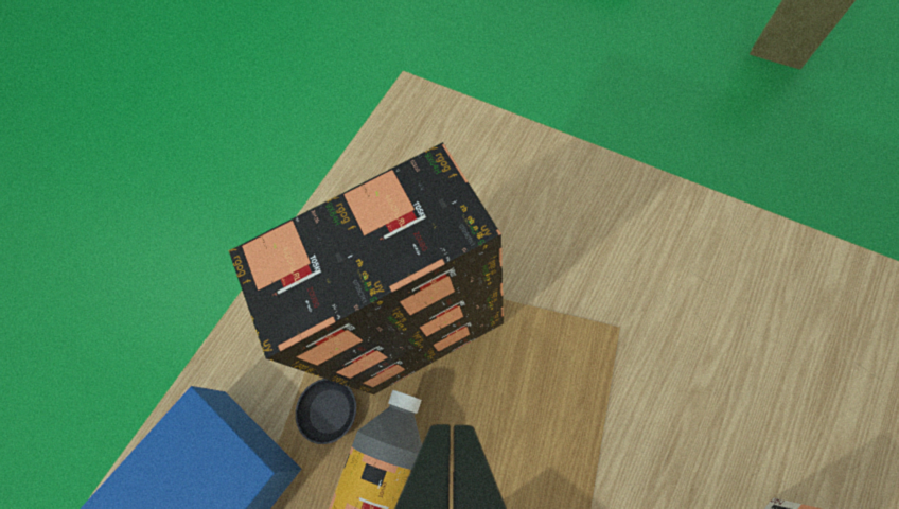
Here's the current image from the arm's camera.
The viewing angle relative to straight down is 23 deg.
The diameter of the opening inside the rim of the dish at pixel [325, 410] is 6 centimetres.
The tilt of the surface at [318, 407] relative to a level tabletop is 0 deg.
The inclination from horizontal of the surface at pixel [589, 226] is 0 deg.
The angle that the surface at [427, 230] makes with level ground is 0 deg.
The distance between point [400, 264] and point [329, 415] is 28 centimetres.
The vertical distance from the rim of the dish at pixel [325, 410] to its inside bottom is 1 centimetre.
